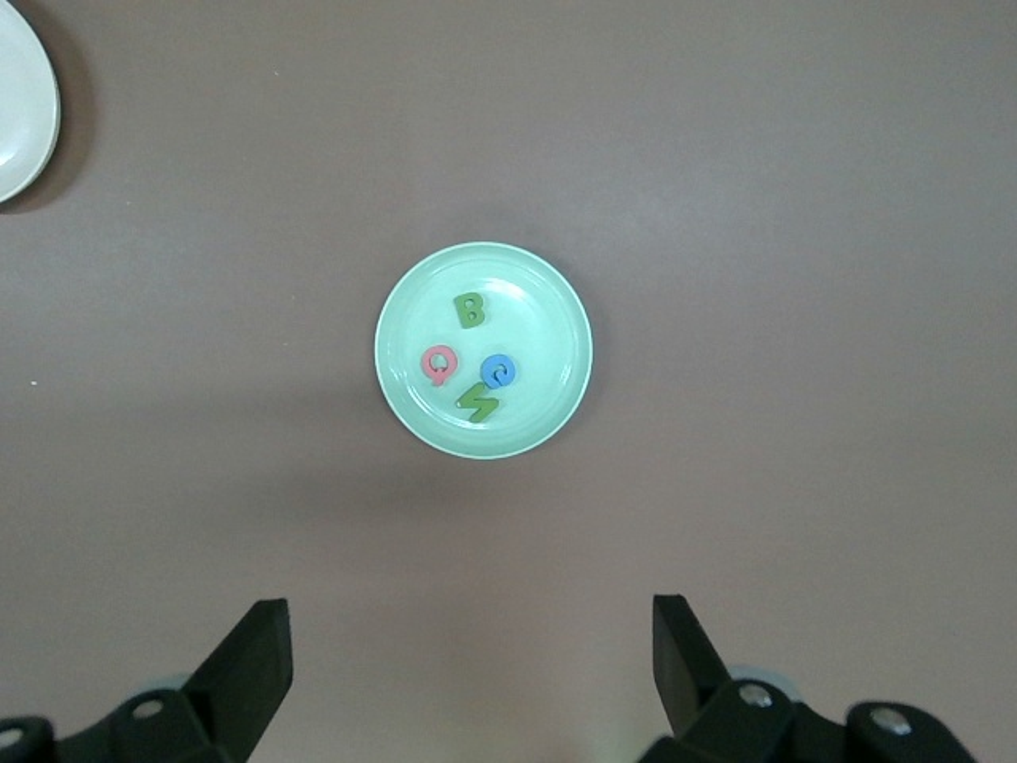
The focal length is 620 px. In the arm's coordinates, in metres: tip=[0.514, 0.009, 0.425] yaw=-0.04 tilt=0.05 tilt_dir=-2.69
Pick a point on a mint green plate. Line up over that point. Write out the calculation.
Mint green plate: pixel (482, 301)
Going straight down, the gripper lands at: (514, 385)
Gap right in the image ≈ -0.029 m
Gap up in the image ≈ 0.079 m
Image right, in the arm's axes = (cos(yaw), sin(yaw)) = (cos(-0.04), sin(-0.04)) = (0.999, -0.040)
Image up, in the arm's axes = (-sin(yaw), cos(yaw)) = (0.040, 0.999)
Move = gap right · image right + gap up · image up = -0.029 · (0.999, -0.040) + 0.079 · (0.040, 0.999) = (-0.026, 0.080) m
Goal = tip + move = (0.514, 0.009) + (-0.026, 0.080) = (0.488, 0.089) m
Distance to move = √((-0.026)² + 0.080²) = 0.084 m
Already lined up (within 0.02 m)? 0.084 ≥ 0.02, so no
